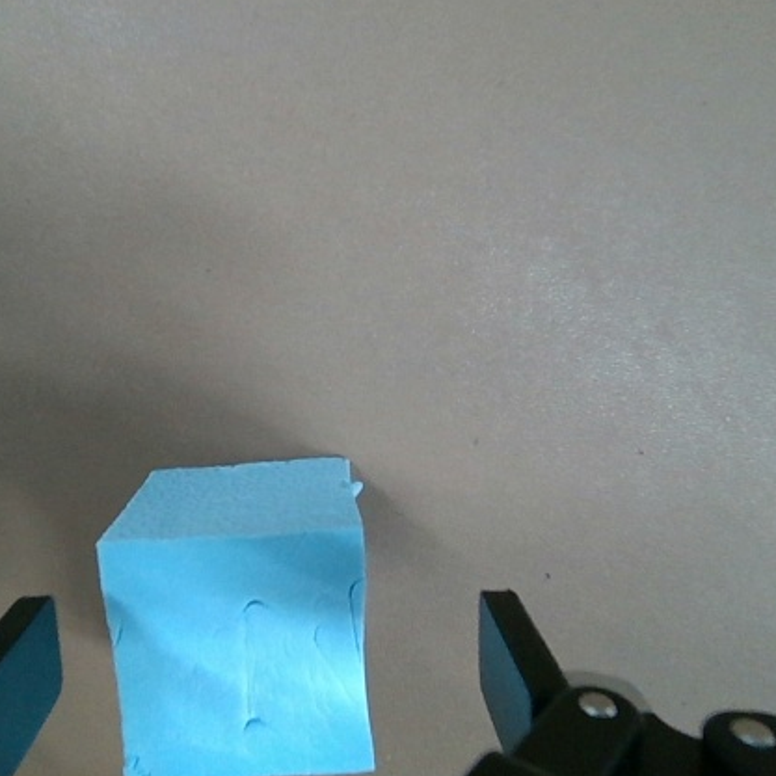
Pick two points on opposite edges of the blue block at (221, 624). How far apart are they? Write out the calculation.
Real size ~ 5.0 cm
Edges: (110, 632), (364, 614)
Size in the image = sqrt((364 - 110)**2 + (632 - 614)**2) = 255 px
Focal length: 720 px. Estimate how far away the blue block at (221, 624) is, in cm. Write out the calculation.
Depth = focal length * real size / size in the image = 720 * 5.0 / 255 = 14.1 cm
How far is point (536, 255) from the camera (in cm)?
20.3
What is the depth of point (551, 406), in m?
0.208
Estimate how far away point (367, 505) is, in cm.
21.1
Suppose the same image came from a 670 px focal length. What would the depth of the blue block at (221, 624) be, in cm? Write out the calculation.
Depth = focal length * real size / size in the image = 670 * 5.0 / 255 = 13.1 cm
